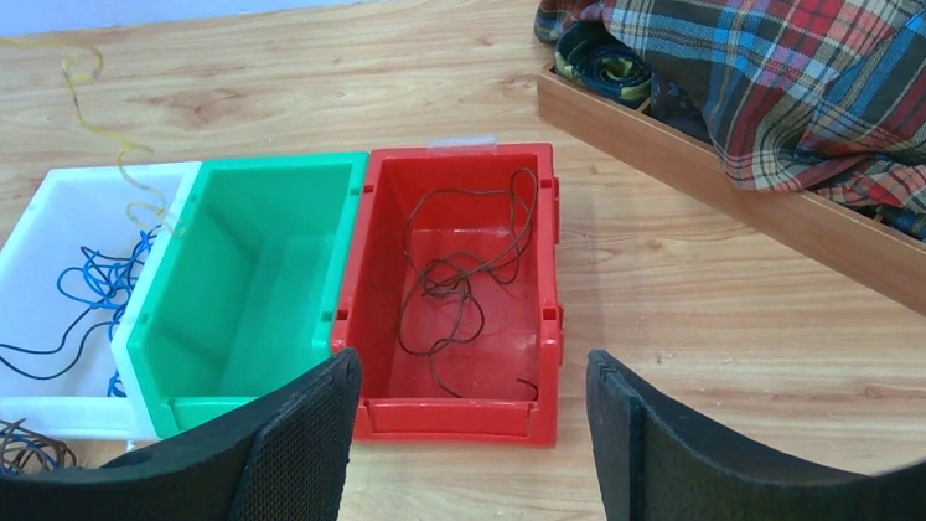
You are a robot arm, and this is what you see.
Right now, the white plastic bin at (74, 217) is 39 cm from the gripper tips.
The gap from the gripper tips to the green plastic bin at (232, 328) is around 29 cm.
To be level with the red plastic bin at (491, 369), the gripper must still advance 11 cm.
